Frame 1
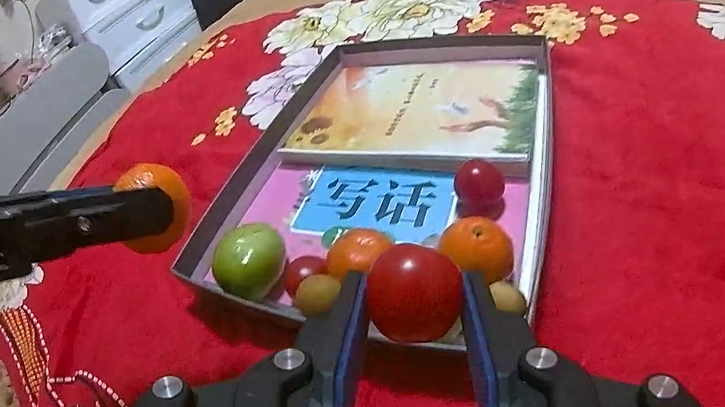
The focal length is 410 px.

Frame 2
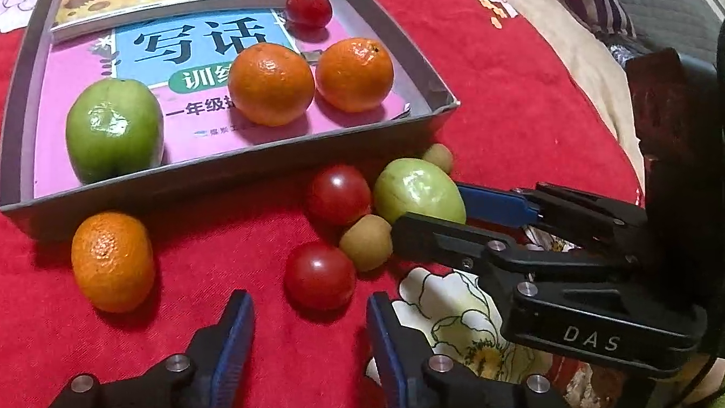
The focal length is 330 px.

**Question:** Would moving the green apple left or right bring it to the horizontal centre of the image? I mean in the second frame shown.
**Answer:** right

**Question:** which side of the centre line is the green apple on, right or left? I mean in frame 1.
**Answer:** left

